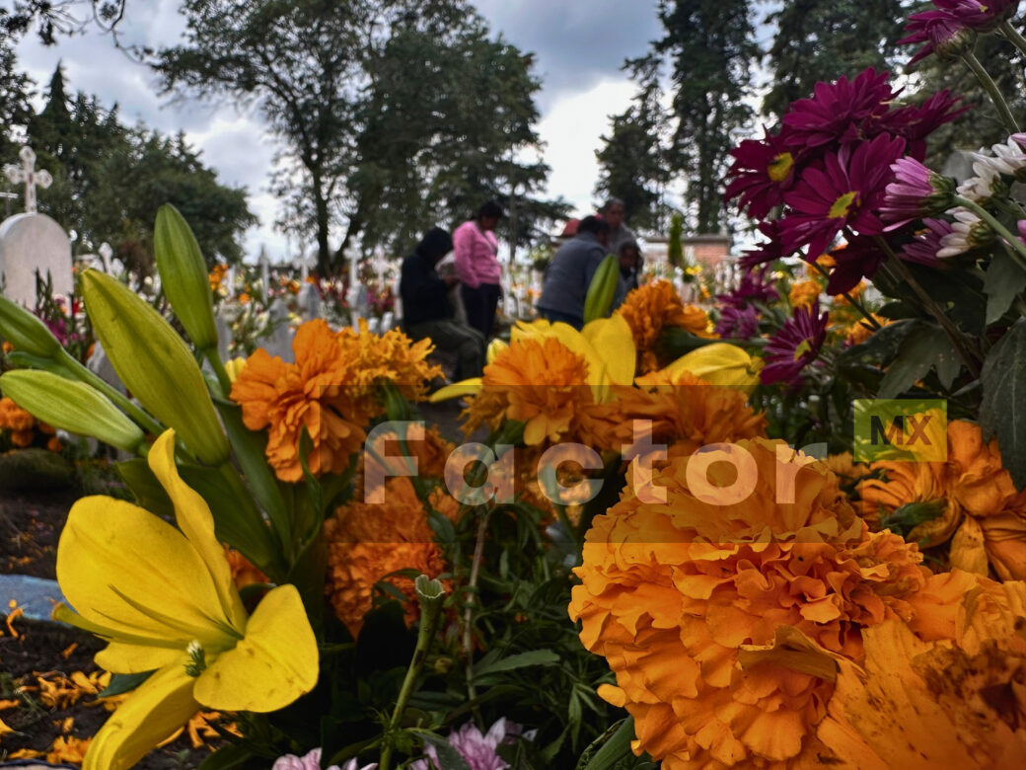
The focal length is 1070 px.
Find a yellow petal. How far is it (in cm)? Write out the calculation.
Position in the image: (196, 525)
Edge pixels: (158, 437), (244, 627)
Size in pixels = sqrt((244 - 158)**2 + (627 - 437)**2) = 209 px
Physical size ~ 8.2 cm
Distance from the camera = focal length * physical size / size in pixels = 1070 * 8.2 / 209 = 42.0 cm
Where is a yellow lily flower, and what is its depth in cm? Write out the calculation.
Position in the image: (176, 617)
Edge pixels: (96, 497), (235, 710)
Size in pixels = sqrt((235 - 96)**2 + (710 - 497)**2) = 254 px
Physical size ~ 10.5 cm
Distance from the camera = focal length * physical size / size in pixels = 1070 * 10.5 / 254 = 44.2 cm
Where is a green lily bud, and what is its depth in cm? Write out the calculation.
Position in the image: (155, 365)
Edge pixels: (86, 270), (223, 460)
Size in pixels = sqrt((223 - 86)**2 + (460 - 270)**2) = 234 px
Physical size ~ 10.9 cm
Distance from the camera = focal length * physical size / size in pixels = 1070 * 10.9 / 234 = 49.8 cm
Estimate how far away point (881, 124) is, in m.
0.47
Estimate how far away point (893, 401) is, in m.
0.48
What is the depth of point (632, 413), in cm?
49.1
